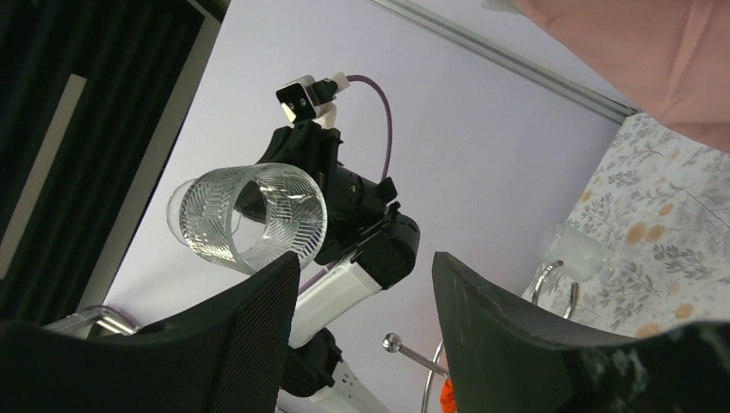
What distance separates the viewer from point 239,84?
91.3 cm

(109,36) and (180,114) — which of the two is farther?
(180,114)

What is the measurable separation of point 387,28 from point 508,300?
0.891 m

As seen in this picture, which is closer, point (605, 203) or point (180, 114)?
point (605, 203)

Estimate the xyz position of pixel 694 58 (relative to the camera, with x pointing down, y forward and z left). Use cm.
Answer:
(-9.7, 23.4, -20.7)

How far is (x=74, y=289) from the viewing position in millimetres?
2500

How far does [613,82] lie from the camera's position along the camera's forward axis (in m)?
0.282

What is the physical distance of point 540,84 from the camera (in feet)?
2.734

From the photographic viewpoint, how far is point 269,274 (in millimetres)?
113

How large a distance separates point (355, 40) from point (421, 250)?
0.520 m

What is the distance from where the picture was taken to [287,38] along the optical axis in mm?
889

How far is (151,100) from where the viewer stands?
2330 millimetres

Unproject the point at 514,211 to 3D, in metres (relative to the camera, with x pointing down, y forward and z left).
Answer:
(0.001, 0.865, -0.339)

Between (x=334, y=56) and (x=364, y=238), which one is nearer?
(x=364, y=238)

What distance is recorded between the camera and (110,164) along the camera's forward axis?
7.440ft

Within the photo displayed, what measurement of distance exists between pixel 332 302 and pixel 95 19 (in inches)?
82.13

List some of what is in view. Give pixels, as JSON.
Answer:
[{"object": "held glass", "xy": [250, 216]}]

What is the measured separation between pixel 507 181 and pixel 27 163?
218.3cm
